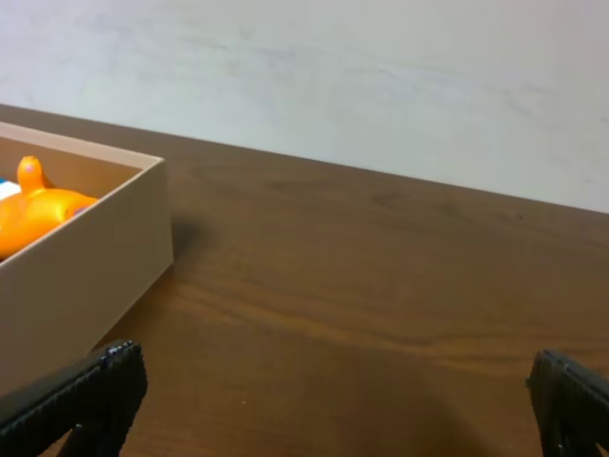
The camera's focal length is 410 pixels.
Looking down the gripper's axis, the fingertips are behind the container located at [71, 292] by 14.4 centimeters.
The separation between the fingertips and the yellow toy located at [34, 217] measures 26.1 centimeters.
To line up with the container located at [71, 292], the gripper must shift left.
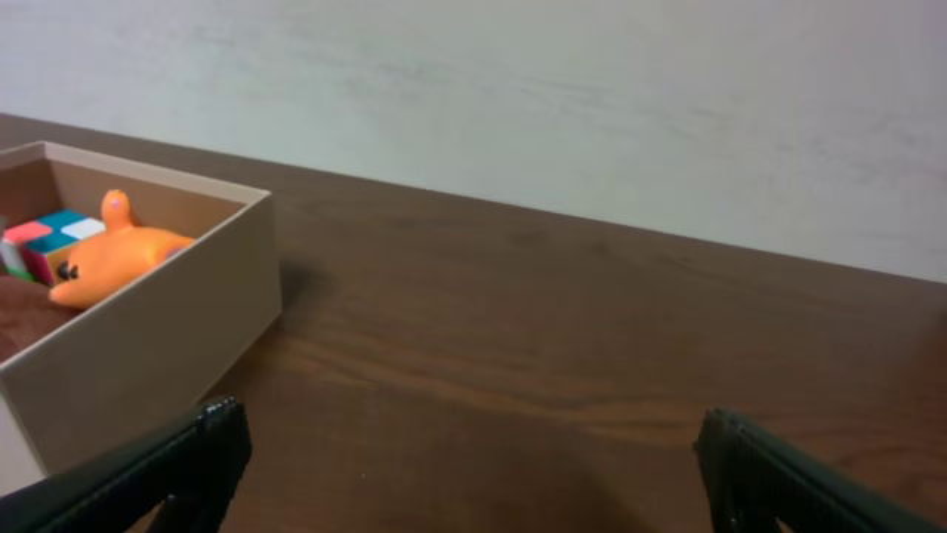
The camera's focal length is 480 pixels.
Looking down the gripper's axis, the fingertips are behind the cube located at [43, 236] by 23.8 centimeters.
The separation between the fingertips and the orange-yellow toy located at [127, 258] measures 25.7 centimeters.
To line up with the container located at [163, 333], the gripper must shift left.
